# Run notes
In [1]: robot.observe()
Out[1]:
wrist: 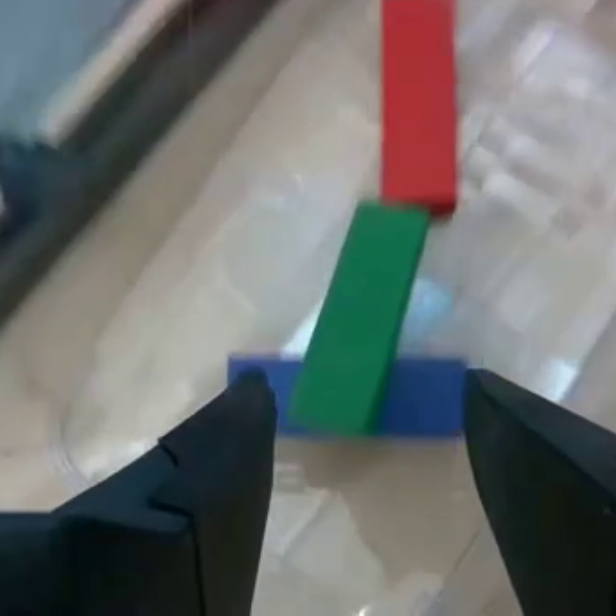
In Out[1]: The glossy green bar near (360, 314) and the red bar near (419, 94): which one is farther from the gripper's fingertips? The red bar.
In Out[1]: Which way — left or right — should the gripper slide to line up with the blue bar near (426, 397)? Right.
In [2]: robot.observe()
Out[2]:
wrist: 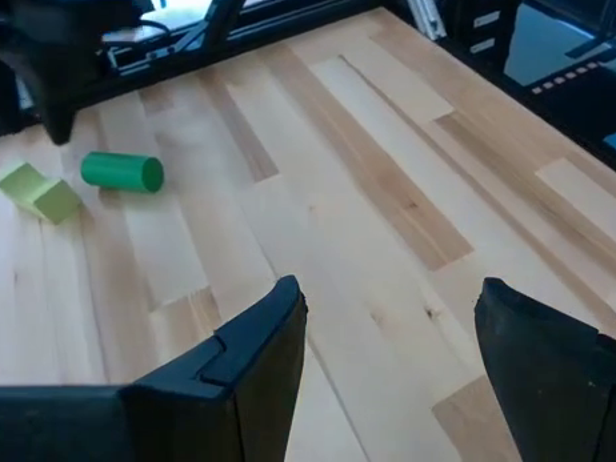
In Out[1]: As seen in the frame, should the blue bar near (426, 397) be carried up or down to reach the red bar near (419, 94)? Up.
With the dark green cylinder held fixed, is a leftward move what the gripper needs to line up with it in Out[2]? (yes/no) Yes.
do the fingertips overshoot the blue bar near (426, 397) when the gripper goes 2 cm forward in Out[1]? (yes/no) No.
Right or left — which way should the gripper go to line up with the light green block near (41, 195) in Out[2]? Left.
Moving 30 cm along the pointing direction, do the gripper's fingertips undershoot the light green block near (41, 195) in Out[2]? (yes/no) No.
